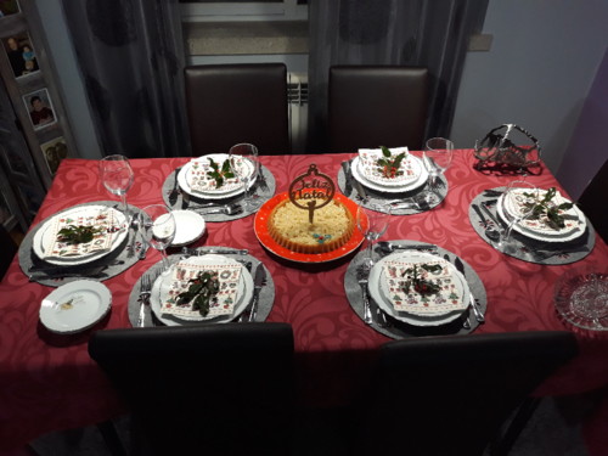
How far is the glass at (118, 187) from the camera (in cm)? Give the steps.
Opposite edges: (115, 154), (128, 216)
True size ≈ 19.3 cm
Size in the image = √((128 - 115)² + (216 - 154)²) = 63 px
Focal length ≈ 470 px
Distance = focal length × true size / size in the image = 470 × 19.3 / 63 = 144.0 cm
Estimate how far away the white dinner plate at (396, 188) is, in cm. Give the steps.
Opposite edges: (352, 175), (427, 173)
True size ≈ 26.8 cm
Size in the image = √((427 - 352)² + (175 - 173)²) = 75 px
Distance = focal length × true size / size in the image = 470 × 26.8 / 75 = 167.9 cm
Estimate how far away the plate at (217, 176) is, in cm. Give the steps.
Opposite edges: (176, 176), (256, 176)
True size ≈ 27.6 cm
Size in the image = 256 - 176 = 80 px
Distance = focal length × true size / size in the image = 470 × 27.6 / 80 = 162.2 cm
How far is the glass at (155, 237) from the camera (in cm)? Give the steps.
Opposite edges: (141, 209), (170, 266)
True size ≈ 16.8 cm
Size in the image = √((170 - 141)² + (266 - 209)²) = 64 px
Distance = focal length × true size / size in the image = 470 × 16.8 / 64 = 123.4 cm
